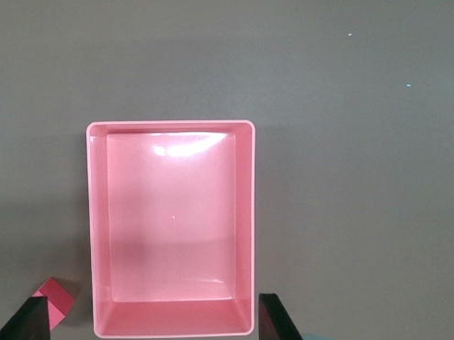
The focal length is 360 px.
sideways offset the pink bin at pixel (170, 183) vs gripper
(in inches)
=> right by 0.1 inches
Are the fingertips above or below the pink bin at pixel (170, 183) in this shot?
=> below
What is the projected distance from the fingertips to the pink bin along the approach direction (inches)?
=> 17.5 inches
